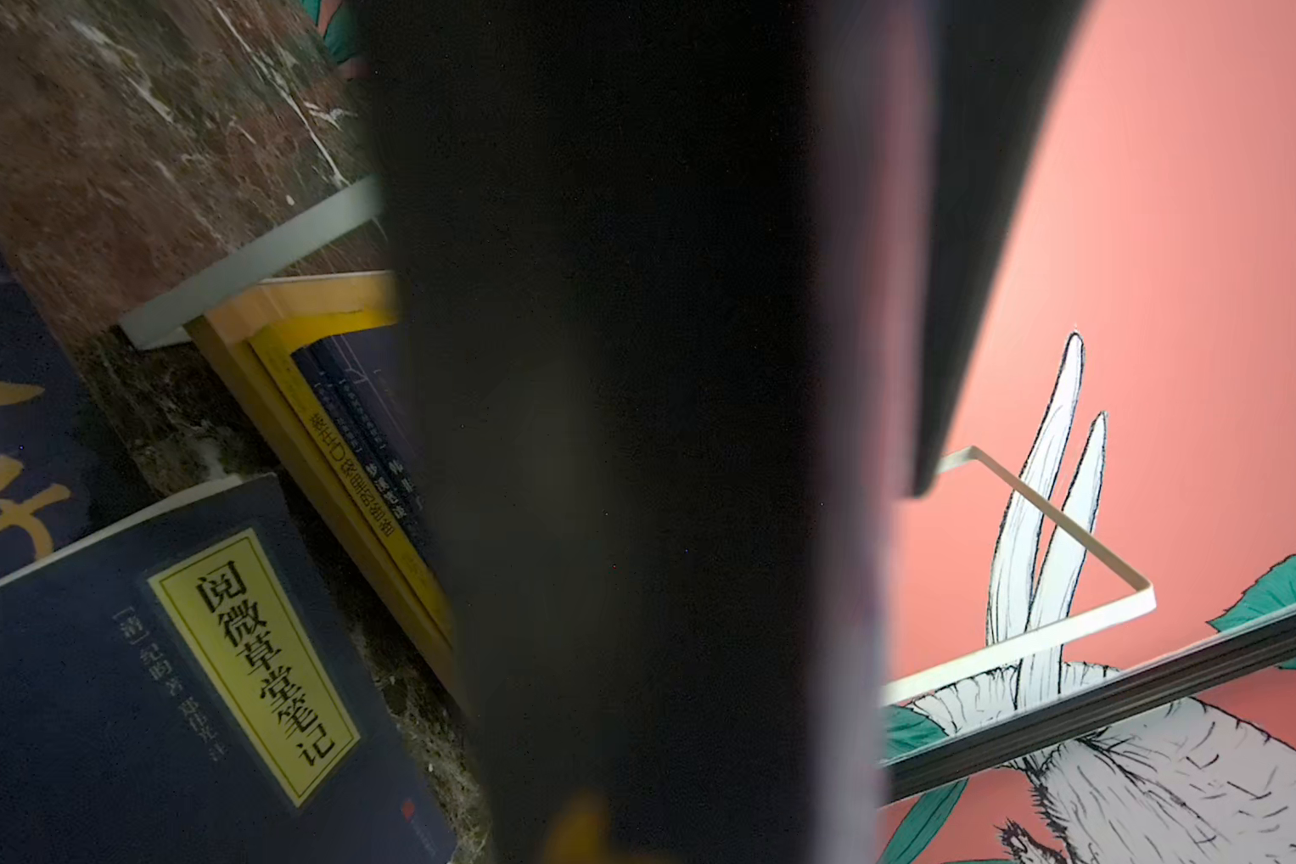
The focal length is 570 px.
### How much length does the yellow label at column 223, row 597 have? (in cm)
8.9 centimetres.

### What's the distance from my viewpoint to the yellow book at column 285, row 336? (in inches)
9.7 inches.

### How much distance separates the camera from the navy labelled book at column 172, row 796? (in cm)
16.9 centimetres.

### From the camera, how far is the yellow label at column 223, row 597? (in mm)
192 millimetres.

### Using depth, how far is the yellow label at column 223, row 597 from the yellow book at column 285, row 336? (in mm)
110 millimetres.

